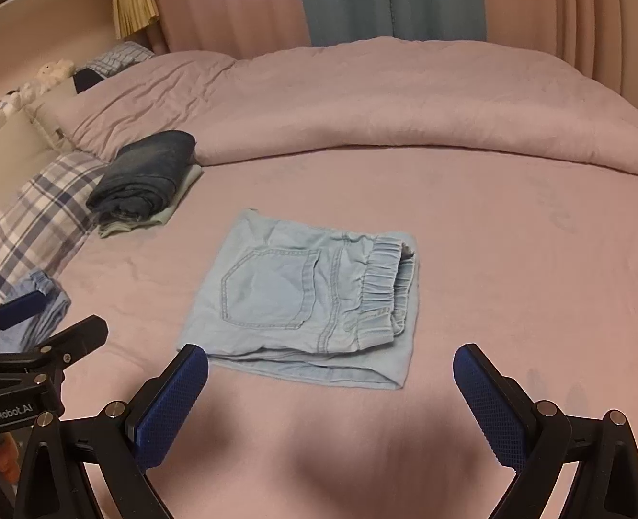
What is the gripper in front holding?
nothing
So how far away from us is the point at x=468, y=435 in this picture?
around 0.183 meters
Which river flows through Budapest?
the Danube
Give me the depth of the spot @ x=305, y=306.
around 0.295 meters
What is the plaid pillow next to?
a stack of folded dark clothing
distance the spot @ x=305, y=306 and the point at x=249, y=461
around 0.161 meters
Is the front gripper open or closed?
open
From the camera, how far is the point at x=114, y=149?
around 0.684 meters
